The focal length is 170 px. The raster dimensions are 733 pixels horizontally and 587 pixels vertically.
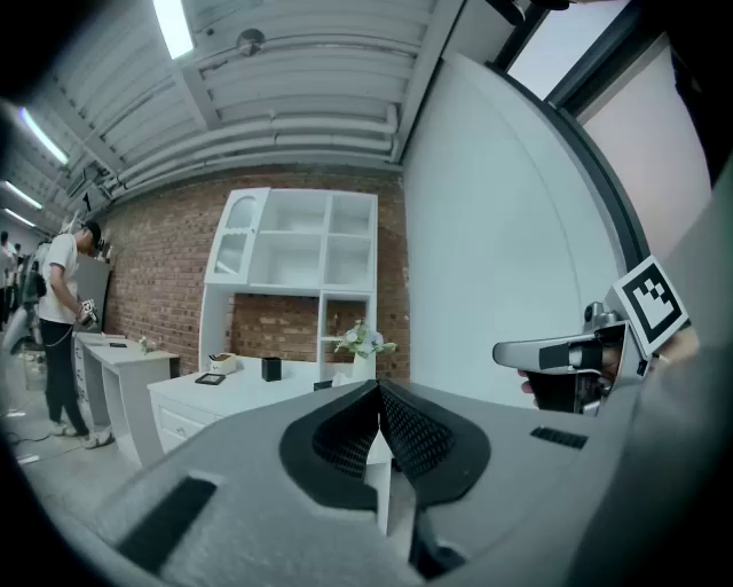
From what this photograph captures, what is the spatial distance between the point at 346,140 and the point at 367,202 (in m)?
0.63

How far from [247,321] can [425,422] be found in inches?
51.23

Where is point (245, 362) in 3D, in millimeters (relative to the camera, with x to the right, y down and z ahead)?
(-782, 433, 911)

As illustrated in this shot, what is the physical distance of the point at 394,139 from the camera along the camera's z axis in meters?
1.12

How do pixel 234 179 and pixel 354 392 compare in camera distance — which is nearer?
pixel 354 392

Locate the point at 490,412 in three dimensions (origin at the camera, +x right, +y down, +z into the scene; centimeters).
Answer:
(5.3, 5.2, 5.8)

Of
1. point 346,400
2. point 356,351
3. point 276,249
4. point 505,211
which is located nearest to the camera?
point 346,400

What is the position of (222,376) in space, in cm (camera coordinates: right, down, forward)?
(-76.1, 42.7, 68.5)

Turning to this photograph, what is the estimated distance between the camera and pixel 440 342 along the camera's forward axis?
814 millimetres

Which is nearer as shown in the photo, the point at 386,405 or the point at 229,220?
the point at 386,405

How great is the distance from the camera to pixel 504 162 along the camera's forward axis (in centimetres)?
41.0

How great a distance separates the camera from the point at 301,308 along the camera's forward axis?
1.11 m

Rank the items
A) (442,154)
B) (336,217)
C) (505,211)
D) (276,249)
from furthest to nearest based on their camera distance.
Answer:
(336,217) → (276,249) → (442,154) → (505,211)

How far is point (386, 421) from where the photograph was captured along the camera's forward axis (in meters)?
0.09

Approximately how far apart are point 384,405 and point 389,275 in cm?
118.2

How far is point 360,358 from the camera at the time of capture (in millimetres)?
707

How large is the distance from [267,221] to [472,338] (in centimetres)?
125.7

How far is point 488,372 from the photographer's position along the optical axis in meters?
0.50

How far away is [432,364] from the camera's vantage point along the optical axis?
0.87 m

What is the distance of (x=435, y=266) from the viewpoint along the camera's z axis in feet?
2.97

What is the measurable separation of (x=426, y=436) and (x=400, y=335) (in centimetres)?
115.9

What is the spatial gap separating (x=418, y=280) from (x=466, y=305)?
0.48 metres

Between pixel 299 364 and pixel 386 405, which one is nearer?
pixel 386 405
